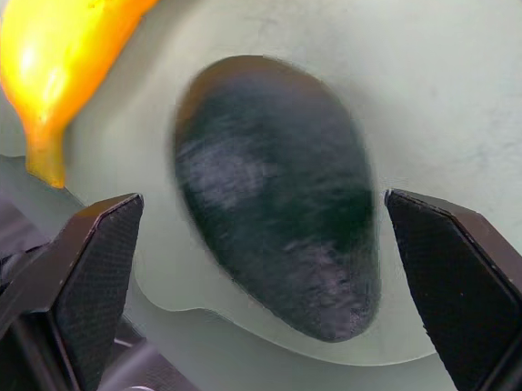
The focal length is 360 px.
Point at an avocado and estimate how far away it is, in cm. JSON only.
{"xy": [276, 195], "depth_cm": 8.7}
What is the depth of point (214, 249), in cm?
9.8
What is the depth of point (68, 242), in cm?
6.8
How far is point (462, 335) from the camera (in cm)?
7.0
